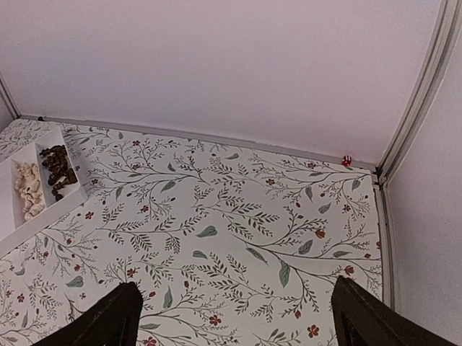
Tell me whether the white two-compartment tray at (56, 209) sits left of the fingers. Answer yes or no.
yes
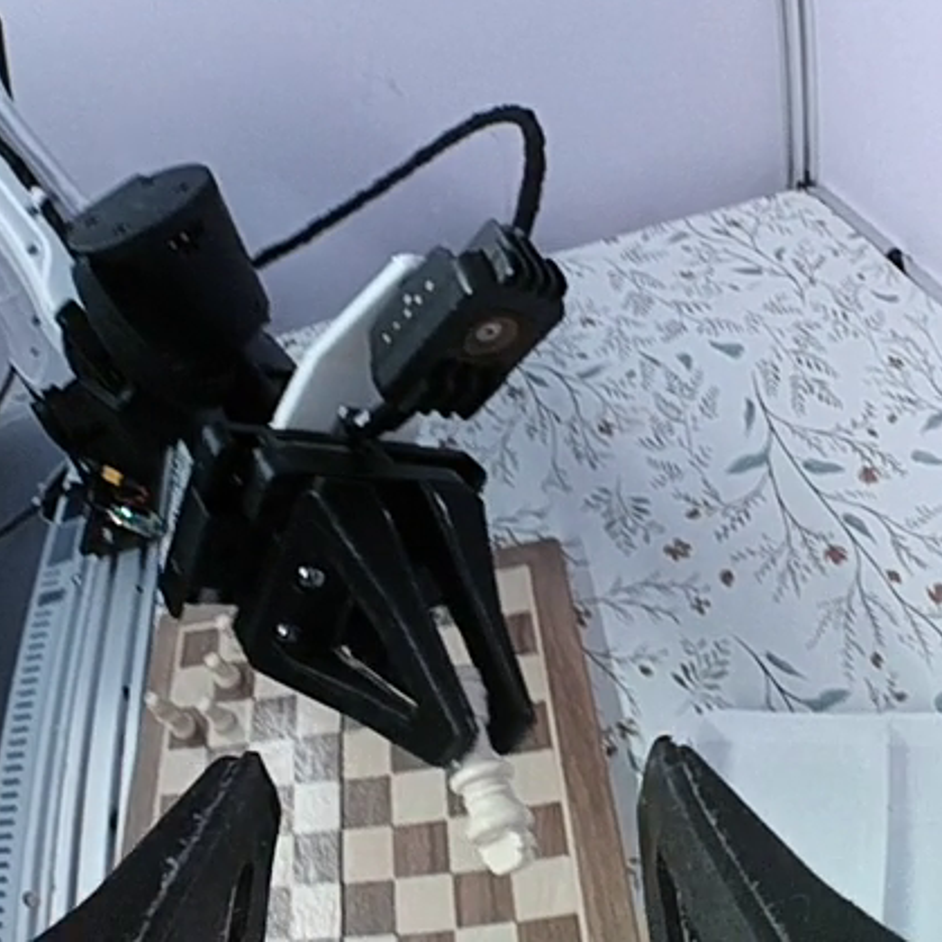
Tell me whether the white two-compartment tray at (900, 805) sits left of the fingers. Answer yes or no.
no
